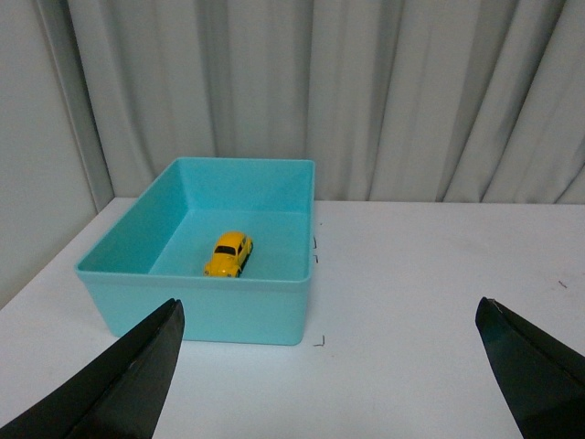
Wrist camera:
Comparing how far pixel (72,234) and pixel (523,354) are from the camera, the farther is pixel (72,234).
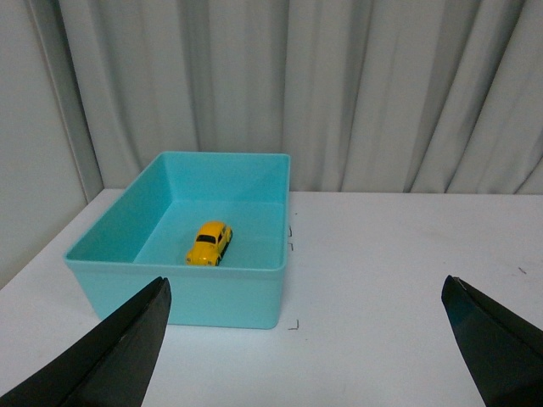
Comparing how far pixel (211,343) and pixel (417,86) are from the camera, the farther is pixel (417,86).
